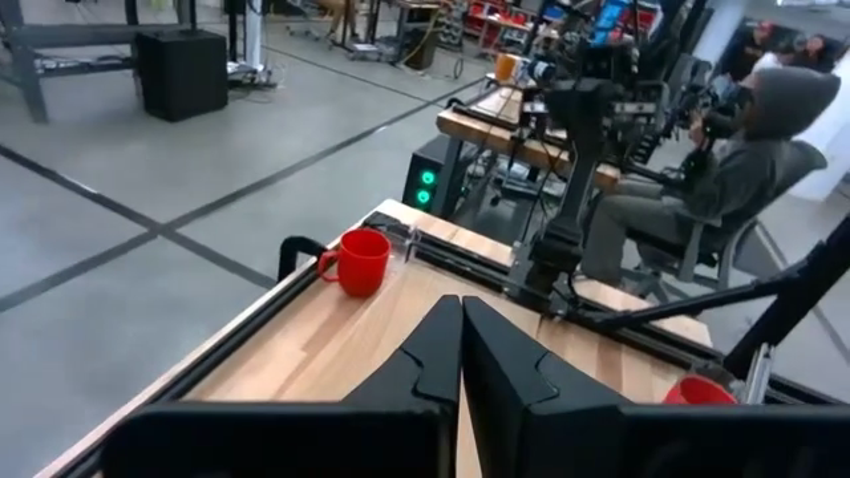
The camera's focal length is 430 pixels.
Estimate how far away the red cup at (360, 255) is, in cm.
72.8
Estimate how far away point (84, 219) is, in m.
2.079
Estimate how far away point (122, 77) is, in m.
3.643
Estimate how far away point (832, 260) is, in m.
0.615
